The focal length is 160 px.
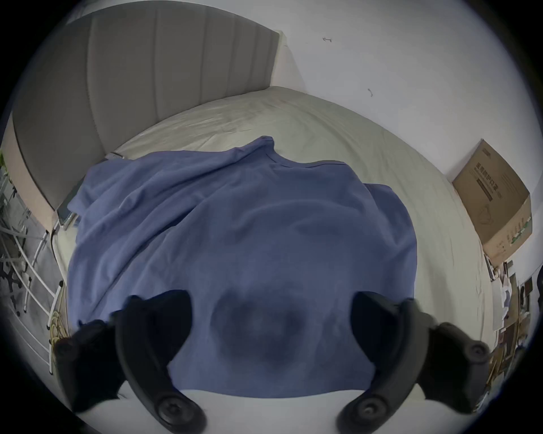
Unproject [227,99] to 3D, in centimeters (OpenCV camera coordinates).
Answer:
(-15.1, -40.0, 43.5)

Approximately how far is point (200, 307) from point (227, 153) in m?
0.191

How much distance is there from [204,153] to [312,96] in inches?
34.00

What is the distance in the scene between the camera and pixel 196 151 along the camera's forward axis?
211 mm

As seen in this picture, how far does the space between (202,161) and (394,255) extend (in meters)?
0.281

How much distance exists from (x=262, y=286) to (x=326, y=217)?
107 millimetres

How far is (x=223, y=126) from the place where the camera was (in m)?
0.295

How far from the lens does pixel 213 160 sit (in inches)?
7.56

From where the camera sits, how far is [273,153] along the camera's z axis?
244mm

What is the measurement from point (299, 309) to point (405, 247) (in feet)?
0.588

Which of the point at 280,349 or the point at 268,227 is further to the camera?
the point at 268,227

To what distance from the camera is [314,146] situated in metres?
0.301

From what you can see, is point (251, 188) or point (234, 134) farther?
point (234, 134)

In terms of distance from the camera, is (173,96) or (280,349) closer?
(280,349)

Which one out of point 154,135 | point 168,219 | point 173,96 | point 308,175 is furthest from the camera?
point 173,96

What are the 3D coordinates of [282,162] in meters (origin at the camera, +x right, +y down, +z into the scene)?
(0.016, -0.084, 0.235)

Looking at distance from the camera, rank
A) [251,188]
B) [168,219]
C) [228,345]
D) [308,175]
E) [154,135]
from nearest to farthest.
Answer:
[228,345], [168,219], [251,188], [308,175], [154,135]

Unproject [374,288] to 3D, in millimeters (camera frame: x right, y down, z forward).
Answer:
(115, 79, 146)

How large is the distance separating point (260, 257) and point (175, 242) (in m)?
0.083

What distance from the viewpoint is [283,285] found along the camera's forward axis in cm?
13.8

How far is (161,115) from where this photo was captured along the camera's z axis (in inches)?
11.32

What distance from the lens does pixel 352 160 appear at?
0.303 metres

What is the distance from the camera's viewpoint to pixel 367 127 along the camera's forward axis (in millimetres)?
554
